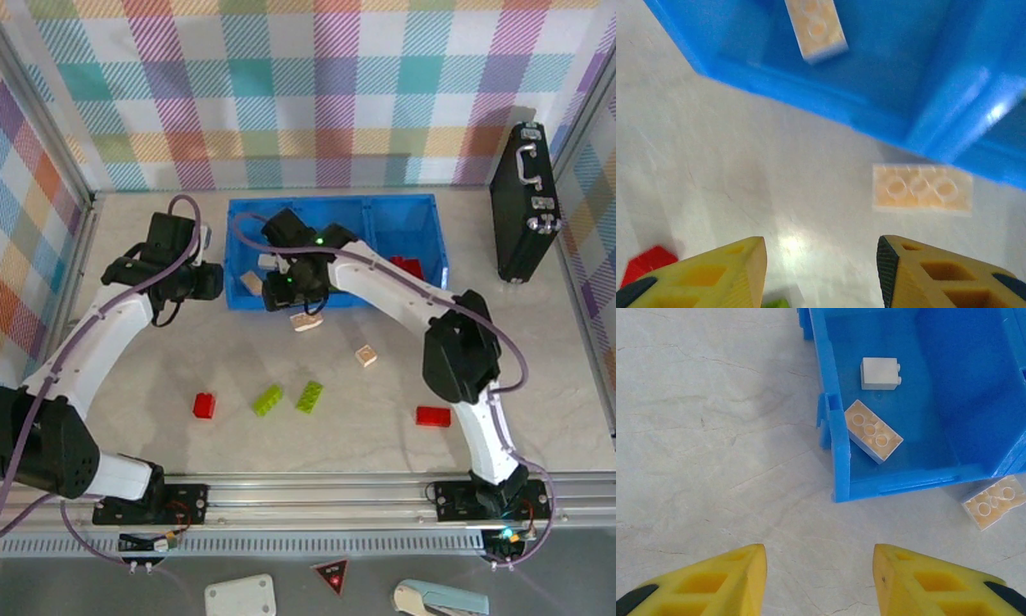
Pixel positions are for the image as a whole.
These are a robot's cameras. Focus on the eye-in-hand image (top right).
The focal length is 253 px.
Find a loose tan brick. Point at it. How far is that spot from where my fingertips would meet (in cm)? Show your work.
Where the fingertips would meet: pixel (822, 249), depth ≈ 9.3 cm
Loose tan brick: pixel (922, 188), depth ≈ 17.2 cm
Ahead = object depth - fingertip depth = 17.2 - 9.3 = 7.9 cm
Right of the fingertips ≈ 7.0 cm
Down from the fingertips ≈ -1.2 cm
Total distance = √(ahead² + right² + down²) = √(7.9² + 7.0² + (-1.2)²) = 10.6 cm
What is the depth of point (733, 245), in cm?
8.2
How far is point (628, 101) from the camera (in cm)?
25.5
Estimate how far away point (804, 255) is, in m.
0.226
